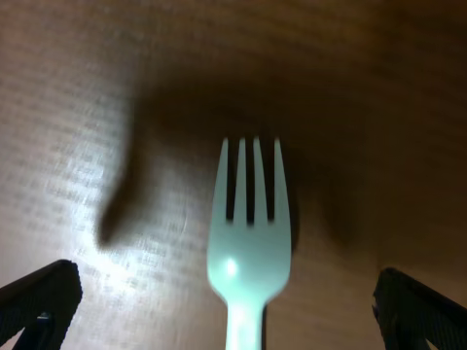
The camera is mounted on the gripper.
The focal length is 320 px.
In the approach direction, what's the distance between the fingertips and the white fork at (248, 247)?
About 0.007 m.
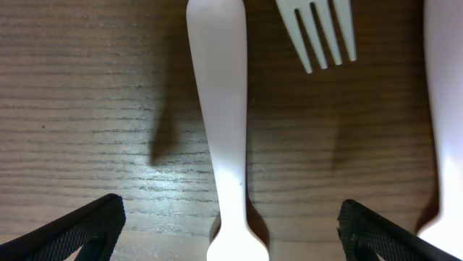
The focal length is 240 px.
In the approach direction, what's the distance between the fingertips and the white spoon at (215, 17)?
About 0.029 m.
